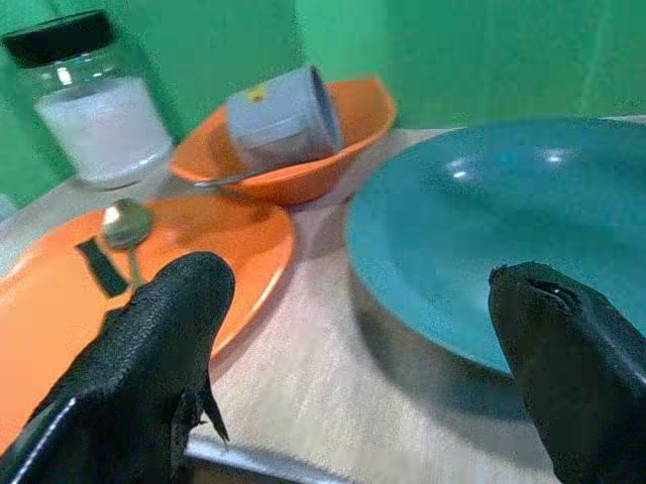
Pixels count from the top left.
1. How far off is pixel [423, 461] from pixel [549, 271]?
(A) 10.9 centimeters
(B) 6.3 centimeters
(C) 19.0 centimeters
(A) 10.9 centimeters
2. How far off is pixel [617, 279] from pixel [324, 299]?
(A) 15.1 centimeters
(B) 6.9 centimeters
(A) 15.1 centimeters
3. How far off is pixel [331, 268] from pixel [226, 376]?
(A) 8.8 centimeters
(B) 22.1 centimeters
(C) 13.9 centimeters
(A) 8.8 centimeters
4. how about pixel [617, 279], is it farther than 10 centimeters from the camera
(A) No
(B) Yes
(B) Yes
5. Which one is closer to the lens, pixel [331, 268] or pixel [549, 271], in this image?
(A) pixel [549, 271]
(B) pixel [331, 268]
(A) pixel [549, 271]
